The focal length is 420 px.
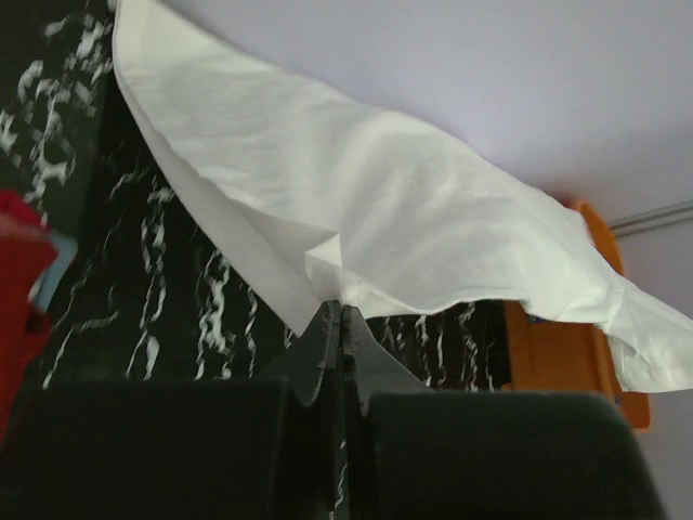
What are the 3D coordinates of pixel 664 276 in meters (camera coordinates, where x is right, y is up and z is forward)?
(0.599, -0.024, 0.791)

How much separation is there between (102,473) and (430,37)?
0.499m

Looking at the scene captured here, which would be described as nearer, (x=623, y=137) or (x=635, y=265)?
(x=623, y=137)

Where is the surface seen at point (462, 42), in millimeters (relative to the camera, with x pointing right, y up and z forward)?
(123, 238, 450)

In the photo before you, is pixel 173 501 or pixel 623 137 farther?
pixel 623 137

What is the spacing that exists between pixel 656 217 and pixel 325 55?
0.714 meters

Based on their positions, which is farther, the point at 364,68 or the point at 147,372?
the point at 364,68

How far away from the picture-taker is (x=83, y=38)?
0.358 meters

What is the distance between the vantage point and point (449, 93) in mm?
524

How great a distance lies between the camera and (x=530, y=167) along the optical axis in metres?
0.677

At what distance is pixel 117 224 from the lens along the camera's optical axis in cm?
34.3

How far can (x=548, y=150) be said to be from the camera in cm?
63.0

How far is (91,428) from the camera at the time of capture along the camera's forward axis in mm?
31

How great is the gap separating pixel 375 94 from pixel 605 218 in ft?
1.939

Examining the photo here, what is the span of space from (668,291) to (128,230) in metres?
0.897

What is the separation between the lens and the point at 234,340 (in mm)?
392

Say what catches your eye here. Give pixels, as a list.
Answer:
- white cloth [412,217]

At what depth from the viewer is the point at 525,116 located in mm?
559
